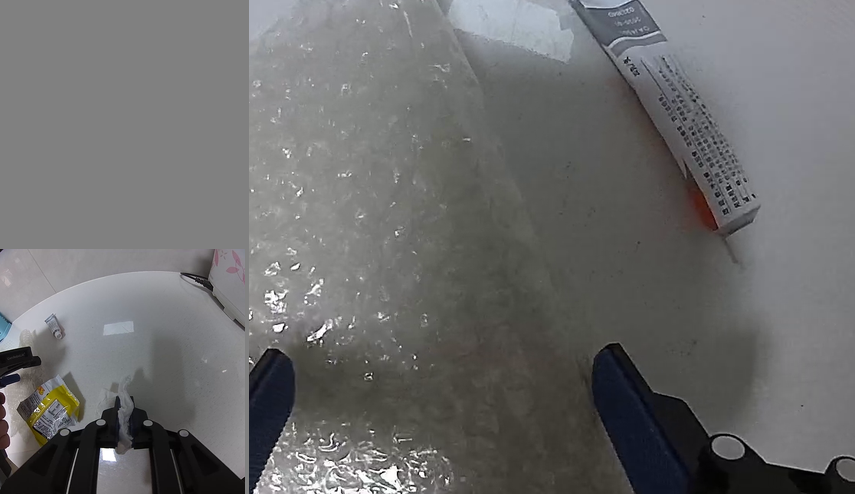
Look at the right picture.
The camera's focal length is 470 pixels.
From this vantage point, how far off is point [349, 103] in centimetres?
12.8 cm

What's the camera depth reading for point [251, 451] in centimetres?
7.5 cm

Which is closest to the camera between point [592, 286] and point [283, 389]?
point [283, 389]

Estimate the camera's range to the small grey tube at [676, 104]. (Unit: centimetres)
14.0 cm

Say the depth of point [701, 189]. (Unit: centimetres)
14.0 cm

